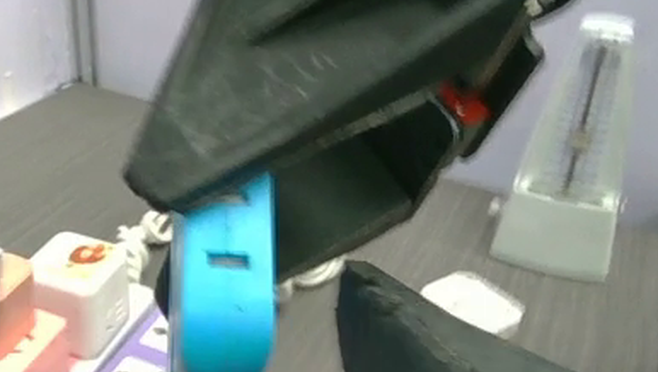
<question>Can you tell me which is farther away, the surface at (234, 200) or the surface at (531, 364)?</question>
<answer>The surface at (234, 200).</answer>
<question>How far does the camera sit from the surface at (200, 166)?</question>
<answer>12.8 centimetres.</answer>
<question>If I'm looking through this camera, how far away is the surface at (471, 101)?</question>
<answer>18.9 centimetres.</answer>
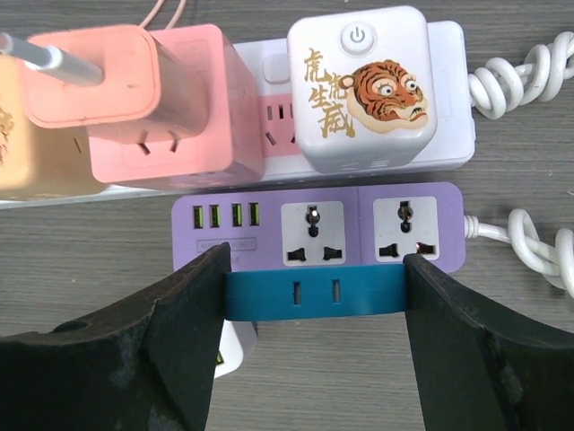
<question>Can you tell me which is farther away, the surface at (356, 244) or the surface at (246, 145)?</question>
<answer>The surface at (356, 244).</answer>
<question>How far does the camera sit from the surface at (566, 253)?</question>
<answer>18.5 centimetres.</answer>
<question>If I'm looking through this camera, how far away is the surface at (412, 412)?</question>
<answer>22.6 centimetres.</answer>
